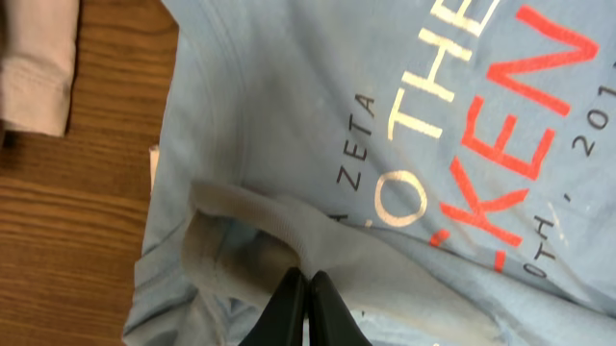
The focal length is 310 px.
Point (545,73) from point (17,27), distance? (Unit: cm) Point (17,27) lies at a distance from point (545,73) of about 28 centimeters.
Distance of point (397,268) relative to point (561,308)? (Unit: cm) In the real scene, point (561,308) and point (397,268) are separated by 11 centimeters, point to point.
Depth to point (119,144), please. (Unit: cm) Point (119,144) is at a depth of 18 centimeters.
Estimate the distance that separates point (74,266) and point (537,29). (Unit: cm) The distance of point (74,266) from point (537,29) is about 31 centimeters.
